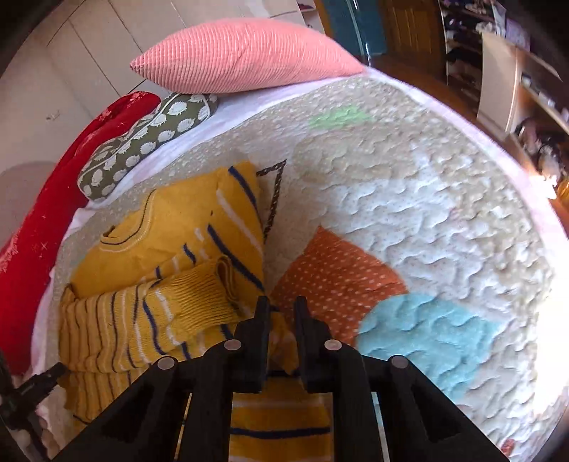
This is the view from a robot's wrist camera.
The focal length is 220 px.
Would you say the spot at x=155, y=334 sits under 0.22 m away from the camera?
yes

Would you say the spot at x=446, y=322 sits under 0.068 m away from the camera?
no

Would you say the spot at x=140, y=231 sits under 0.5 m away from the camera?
yes

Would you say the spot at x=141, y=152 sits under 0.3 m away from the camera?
no

